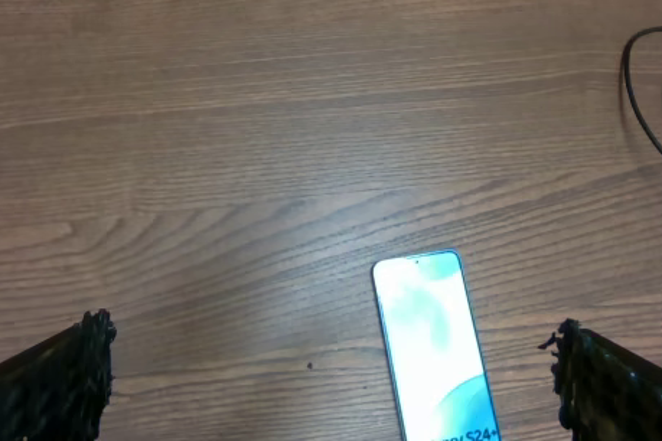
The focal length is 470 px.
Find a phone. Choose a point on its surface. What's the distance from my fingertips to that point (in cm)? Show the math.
Where the fingertips would meet: at (333, 348), depth ≈ 9.5 cm
Phone: at (444, 404), depth ≈ 36.3 cm
Forward = object depth - fingertip depth = 36.3 - 9.5 = 26.8 cm
Right of the fingertips ≈ 8.4 cm
Down from the fingertips ≈ 13.9 cm
Straight-line distance = sqrt(forward^2 + right^2 + down^2) = sqrt(26.8^2 + 8.4^2 + 13.9^2) = 31.3 cm
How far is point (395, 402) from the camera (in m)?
0.365
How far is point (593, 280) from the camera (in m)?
0.413
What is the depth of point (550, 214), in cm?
42.4
